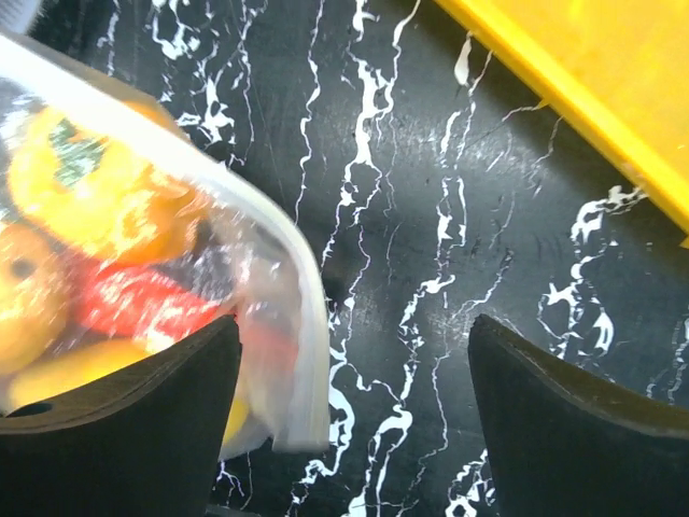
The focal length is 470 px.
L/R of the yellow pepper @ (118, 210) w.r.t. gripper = Left
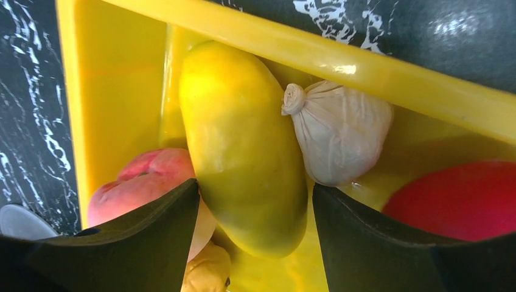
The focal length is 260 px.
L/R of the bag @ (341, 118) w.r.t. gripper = Right
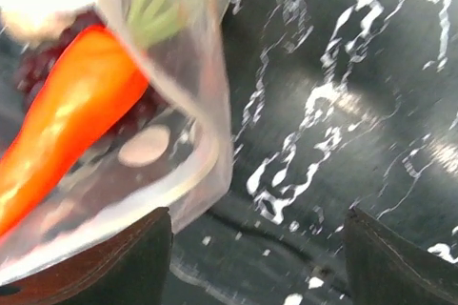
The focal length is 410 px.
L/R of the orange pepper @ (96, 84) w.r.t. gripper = Left
